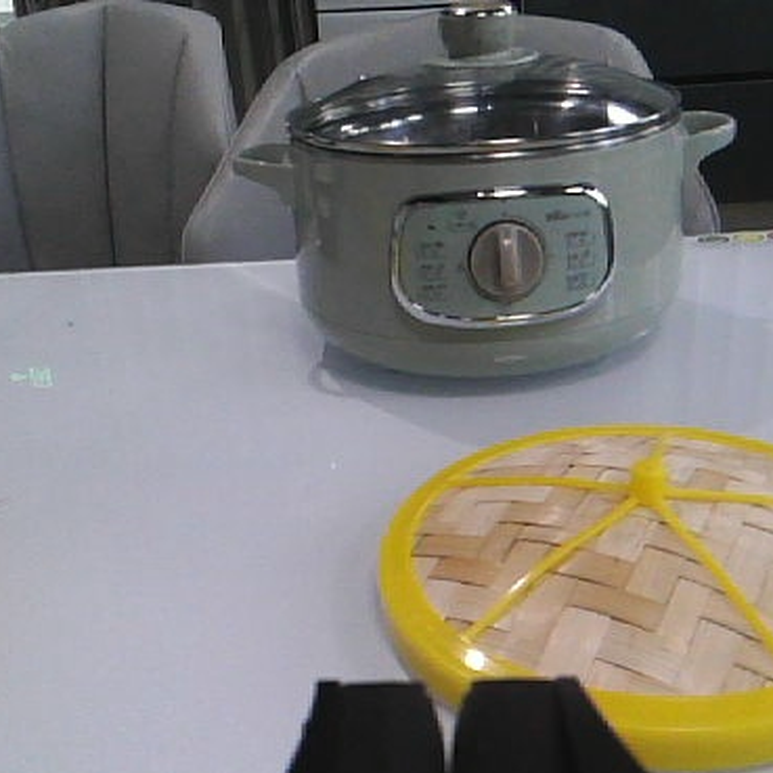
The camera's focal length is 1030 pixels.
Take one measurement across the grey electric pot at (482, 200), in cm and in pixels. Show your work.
Physical size ≈ 20.8 cm
Opposite edges: (387, 365), (540, 55)
Size in the image = √((540 - 387)² + (365 - 55)²) = 346 px
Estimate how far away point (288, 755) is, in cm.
35.7
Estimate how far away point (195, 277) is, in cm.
83.7
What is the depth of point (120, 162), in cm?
145.3
